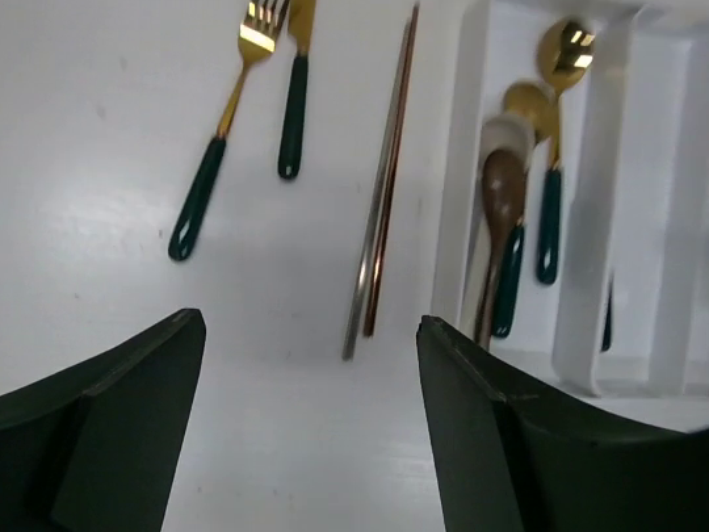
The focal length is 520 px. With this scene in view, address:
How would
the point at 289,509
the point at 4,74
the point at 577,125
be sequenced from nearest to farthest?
the point at 4,74, the point at 289,509, the point at 577,125

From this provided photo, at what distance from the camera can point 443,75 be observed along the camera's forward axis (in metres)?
0.357

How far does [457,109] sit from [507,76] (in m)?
0.048

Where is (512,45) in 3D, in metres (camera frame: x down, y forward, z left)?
(-0.154, 0.365, -0.110)

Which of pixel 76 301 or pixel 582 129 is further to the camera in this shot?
pixel 582 129

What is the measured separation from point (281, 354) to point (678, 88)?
354 mm

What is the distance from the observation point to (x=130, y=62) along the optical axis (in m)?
0.310

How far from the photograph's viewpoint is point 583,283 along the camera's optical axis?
36.9 centimetres

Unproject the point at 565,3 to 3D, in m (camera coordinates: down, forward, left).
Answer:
(-0.177, 0.351, -0.141)

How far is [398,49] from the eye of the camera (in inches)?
13.72

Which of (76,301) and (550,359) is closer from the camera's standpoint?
(76,301)

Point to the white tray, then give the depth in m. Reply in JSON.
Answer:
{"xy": [590, 222], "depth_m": 0.369}

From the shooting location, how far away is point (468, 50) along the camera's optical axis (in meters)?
0.346

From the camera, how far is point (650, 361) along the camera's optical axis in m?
0.405

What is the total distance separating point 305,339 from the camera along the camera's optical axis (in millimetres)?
349

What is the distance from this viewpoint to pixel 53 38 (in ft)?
0.981

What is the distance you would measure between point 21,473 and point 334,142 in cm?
30.3
